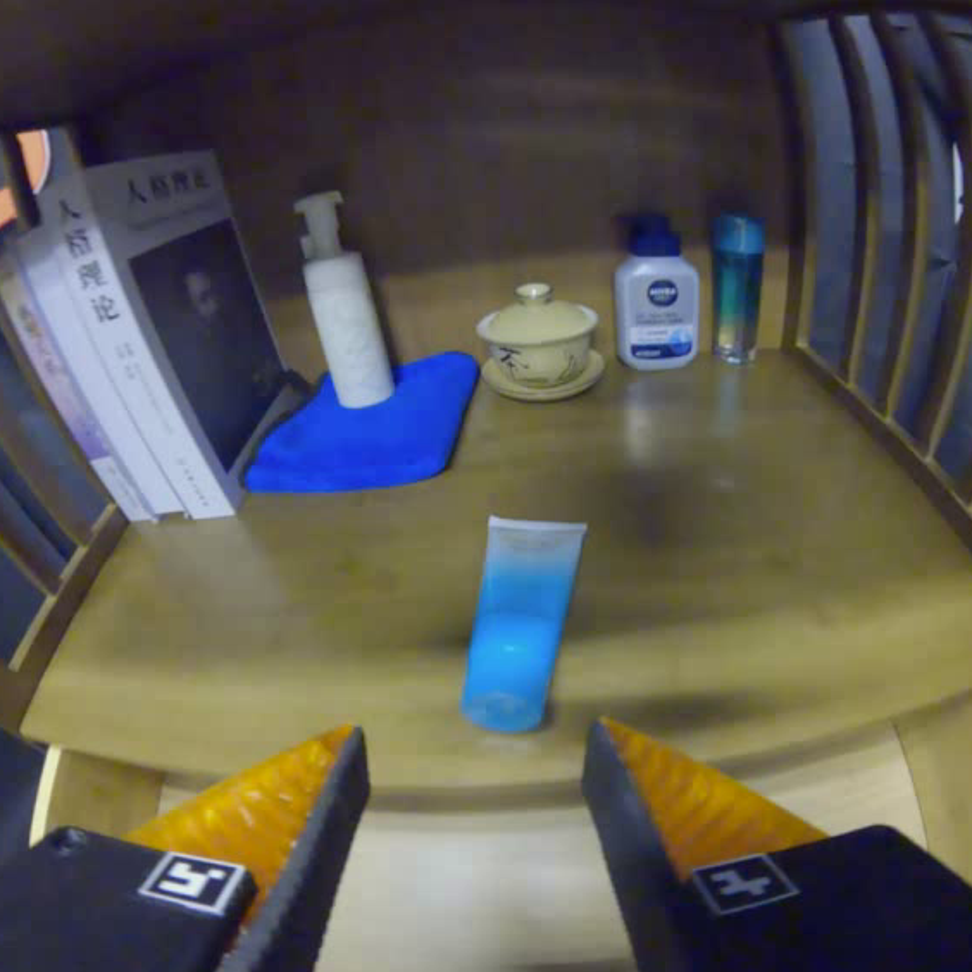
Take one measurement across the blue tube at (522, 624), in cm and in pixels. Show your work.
Actual size ≈ 3.5 cm
Opposite edges: (476, 617), (563, 631)
Size in the image = √((563 − 476)² + (631 − 617)²) = 88 px
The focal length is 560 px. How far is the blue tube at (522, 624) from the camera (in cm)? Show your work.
Distance from the camera = focal length × actual size / size in the image = 560 × 3.5 / 88 = 22.3 cm
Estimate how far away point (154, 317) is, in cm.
25.5
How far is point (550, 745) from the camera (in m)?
0.200
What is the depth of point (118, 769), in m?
0.265
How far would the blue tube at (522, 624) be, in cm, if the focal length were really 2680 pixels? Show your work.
Distance from the camera = focal length × actual size / size in the image = 2680 × 3.5 / 88 = 106.6 cm
